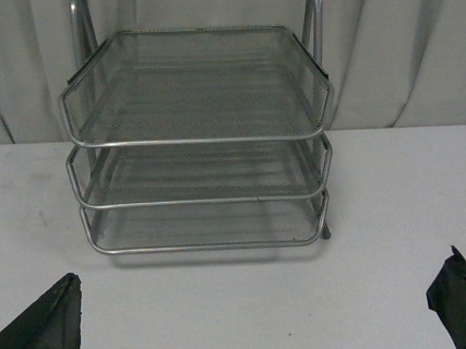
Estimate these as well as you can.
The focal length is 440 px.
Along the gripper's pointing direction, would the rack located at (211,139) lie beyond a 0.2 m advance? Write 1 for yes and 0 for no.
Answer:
1
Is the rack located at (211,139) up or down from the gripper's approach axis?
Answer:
down
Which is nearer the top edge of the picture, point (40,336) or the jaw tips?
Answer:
the jaw tips
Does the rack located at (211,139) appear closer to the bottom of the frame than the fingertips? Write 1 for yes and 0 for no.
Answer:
0
